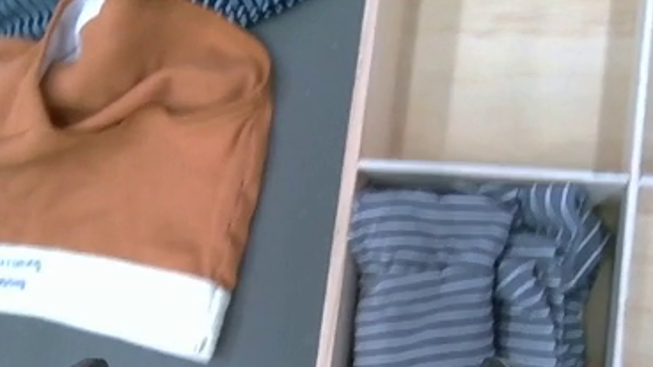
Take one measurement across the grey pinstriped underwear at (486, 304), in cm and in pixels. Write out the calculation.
Real span ≈ 9.1 cm
Opposite edges: (358, 306), (585, 303)
Span in pixels = √((585 - 358)² + (306 - 303)²) = 227 px
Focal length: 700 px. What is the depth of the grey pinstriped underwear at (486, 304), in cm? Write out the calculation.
Distance from the camera = focal length · real span / span in pixels = 700 · 9.1 / 227 = 28.1 cm
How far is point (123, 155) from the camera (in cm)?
38.4
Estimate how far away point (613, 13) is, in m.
0.31
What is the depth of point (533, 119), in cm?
31.7
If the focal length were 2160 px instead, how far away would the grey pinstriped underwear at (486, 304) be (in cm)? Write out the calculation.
Distance from the camera = focal length · real span / span in pixels = 2160 · 9.1 / 227 = 86.6 cm
